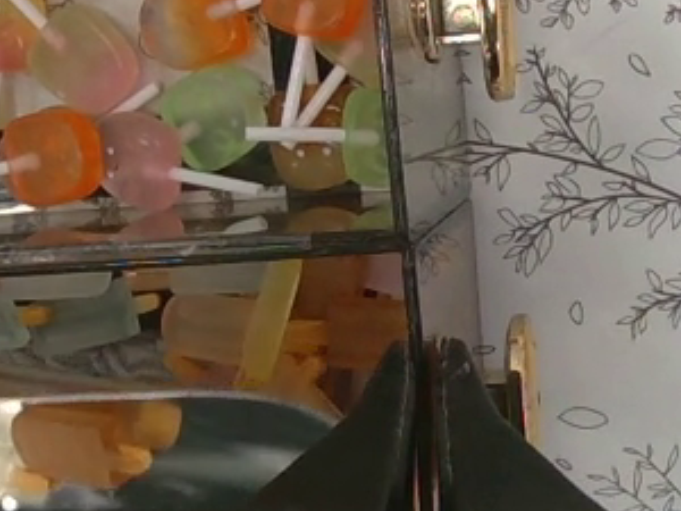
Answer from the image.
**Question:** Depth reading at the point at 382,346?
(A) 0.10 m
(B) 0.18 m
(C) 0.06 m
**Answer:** B

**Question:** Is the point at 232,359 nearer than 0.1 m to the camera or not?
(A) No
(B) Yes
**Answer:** A

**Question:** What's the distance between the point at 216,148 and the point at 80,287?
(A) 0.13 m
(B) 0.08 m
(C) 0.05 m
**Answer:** C

